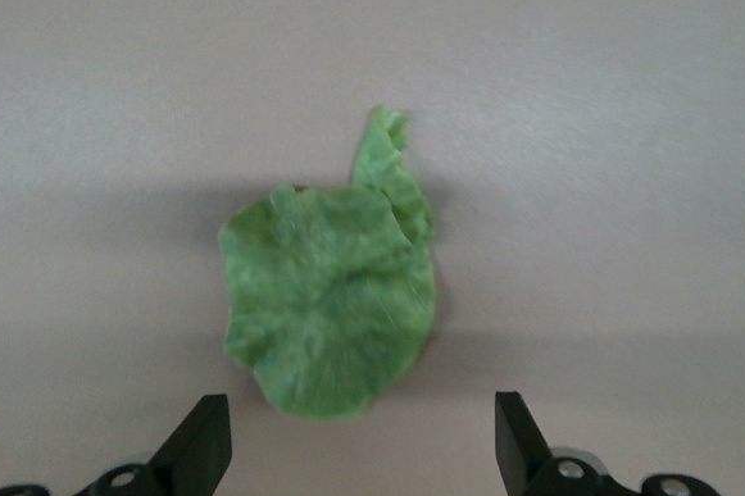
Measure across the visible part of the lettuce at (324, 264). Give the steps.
Actual span: about 9.8 cm
Endpoints: (225, 270), (430, 258)
Span in pixels = sqrt((430 - 225)^2 + (270 - 258)^2) = 205 px
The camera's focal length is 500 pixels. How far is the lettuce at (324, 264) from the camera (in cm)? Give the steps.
Distance = focal length * actual span / span in pixels = 500 * 9.8 / 205 = 23.9 cm
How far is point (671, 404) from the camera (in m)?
0.235
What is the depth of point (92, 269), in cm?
24.9
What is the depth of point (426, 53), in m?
0.227
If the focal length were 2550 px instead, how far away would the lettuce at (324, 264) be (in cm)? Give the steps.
Distance = focal length * actual span / span in pixels = 2550 * 9.8 / 205 = 121.9 cm
